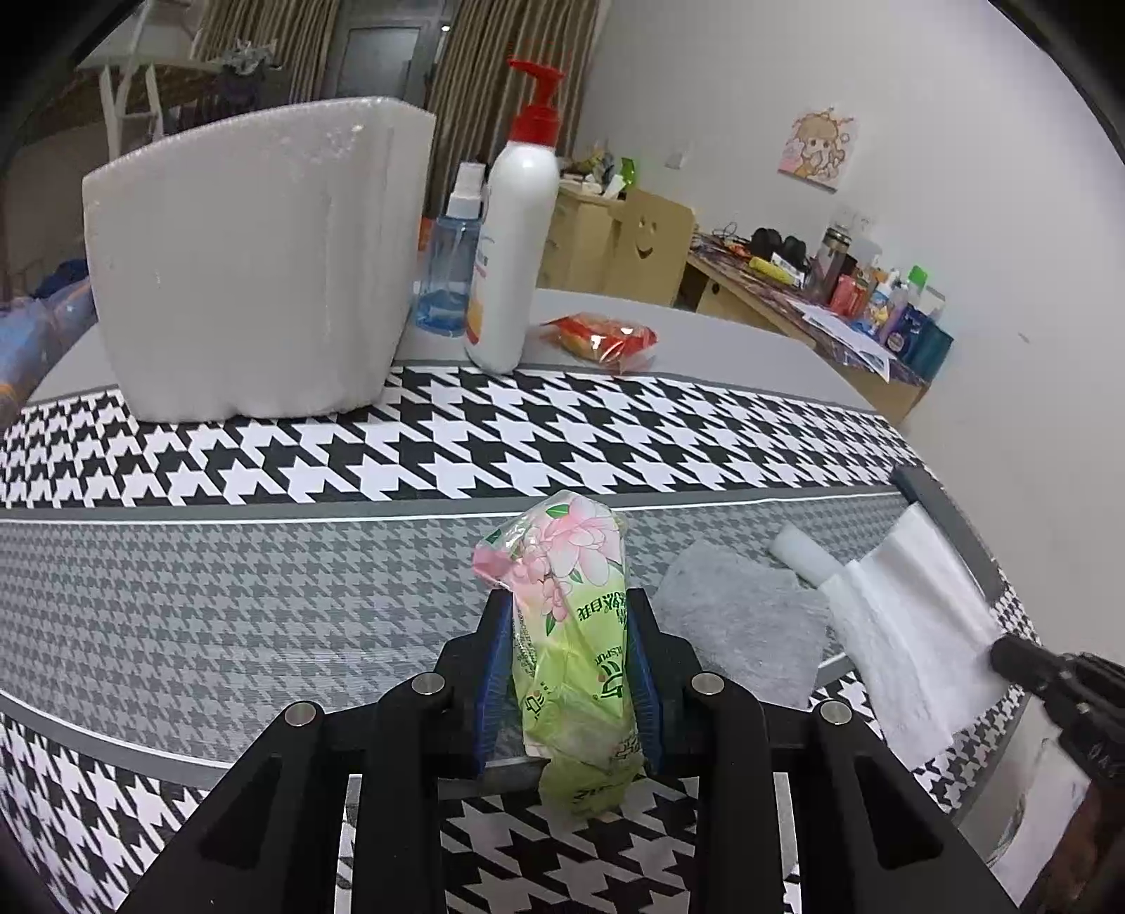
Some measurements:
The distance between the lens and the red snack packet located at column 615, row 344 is 29.7 centimetres.
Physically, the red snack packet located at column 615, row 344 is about 8.6 centimetres in length.
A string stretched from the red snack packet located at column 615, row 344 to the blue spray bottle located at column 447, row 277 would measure 13.0 centimetres.
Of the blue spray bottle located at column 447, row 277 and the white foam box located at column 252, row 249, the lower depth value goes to the white foam box.
